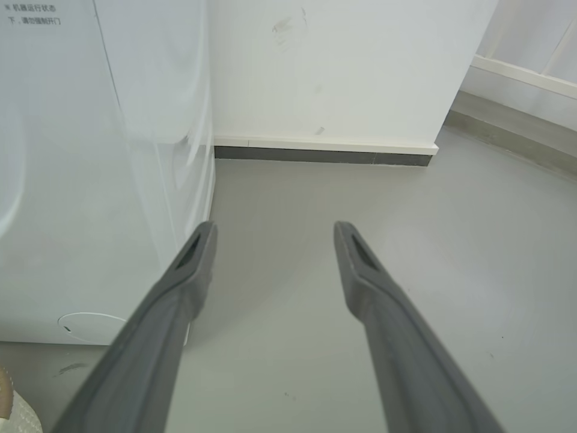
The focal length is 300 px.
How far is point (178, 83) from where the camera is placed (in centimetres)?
36.7

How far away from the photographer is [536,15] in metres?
1.093

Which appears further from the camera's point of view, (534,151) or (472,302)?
(534,151)

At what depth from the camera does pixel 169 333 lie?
70mm

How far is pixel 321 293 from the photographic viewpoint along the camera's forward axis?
604mm

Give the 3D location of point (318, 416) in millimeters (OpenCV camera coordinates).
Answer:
(45, 299, 444)

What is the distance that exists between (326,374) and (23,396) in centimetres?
46.0

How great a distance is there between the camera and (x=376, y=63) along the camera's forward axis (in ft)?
2.504

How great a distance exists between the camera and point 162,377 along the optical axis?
64mm

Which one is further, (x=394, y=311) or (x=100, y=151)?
(x=100, y=151)

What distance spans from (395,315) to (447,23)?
2.902 ft

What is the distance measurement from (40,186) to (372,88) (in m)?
0.787

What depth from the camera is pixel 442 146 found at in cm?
110.8

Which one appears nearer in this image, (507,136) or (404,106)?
(404,106)

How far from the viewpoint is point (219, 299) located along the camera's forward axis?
1.863 feet

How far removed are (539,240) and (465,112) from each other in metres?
0.665

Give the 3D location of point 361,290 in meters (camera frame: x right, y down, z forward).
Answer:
(0.021, 0.021, 0.087)

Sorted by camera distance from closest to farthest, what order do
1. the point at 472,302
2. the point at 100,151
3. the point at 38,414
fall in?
the point at 100,151 → the point at 38,414 → the point at 472,302

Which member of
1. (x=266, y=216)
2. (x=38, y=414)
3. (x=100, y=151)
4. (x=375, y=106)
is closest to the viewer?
(x=100, y=151)

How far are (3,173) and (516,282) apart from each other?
2.922 feet

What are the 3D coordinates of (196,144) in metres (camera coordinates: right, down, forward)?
(-0.159, -0.126, 0.505)

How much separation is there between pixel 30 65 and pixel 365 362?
1.845 ft

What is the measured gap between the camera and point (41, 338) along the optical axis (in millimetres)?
419
